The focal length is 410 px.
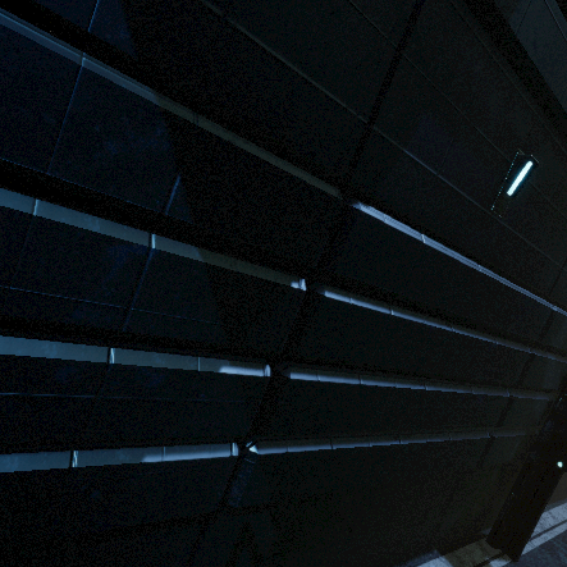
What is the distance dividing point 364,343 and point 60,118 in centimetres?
365

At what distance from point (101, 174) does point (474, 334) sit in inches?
223

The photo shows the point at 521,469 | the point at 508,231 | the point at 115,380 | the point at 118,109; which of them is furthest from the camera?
the point at 521,469

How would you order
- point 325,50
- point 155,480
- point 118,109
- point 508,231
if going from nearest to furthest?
point 118,109 < point 325,50 < point 155,480 < point 508,231

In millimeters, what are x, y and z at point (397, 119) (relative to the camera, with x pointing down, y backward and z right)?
(-1713, -4209, 1201)

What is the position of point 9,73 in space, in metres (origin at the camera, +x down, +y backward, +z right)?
(-1.16, -2.35, -1.50)

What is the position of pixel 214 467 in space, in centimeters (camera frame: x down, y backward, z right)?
(186, -419, -68)

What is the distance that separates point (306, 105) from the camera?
142 inches

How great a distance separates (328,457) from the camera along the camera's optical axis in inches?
204

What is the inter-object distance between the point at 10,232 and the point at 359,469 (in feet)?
16.5

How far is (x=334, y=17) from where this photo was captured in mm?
3464

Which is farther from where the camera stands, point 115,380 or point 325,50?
point 325,50

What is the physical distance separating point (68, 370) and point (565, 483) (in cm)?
1675

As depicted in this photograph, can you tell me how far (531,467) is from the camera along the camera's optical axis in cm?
950

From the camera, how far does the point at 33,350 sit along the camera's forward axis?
2.94 m

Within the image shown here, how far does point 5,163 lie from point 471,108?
15.4ft

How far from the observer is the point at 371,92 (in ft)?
12.9

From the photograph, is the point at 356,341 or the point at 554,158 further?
the point at 554,158

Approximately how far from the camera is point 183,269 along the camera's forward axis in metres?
3.29

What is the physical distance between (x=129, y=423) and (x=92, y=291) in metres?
1.22

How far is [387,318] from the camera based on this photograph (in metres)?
4.88

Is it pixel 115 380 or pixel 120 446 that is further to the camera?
pixel 120 446

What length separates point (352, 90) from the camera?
3801 mm
